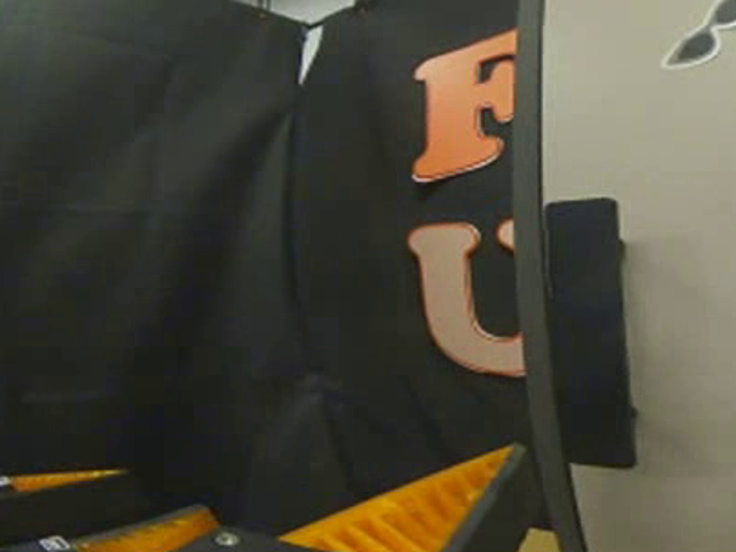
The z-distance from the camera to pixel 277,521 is 113.5 centimeters.
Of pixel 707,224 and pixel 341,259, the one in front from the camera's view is pixel 707,224.
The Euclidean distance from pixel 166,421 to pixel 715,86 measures 117.8 centimeters.
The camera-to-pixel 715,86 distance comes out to 24.5 centimeters.
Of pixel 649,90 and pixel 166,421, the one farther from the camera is pixel 166,421.
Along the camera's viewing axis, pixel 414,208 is 118.1 centimeters out.
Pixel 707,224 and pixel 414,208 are 94.4 centimeters apart.
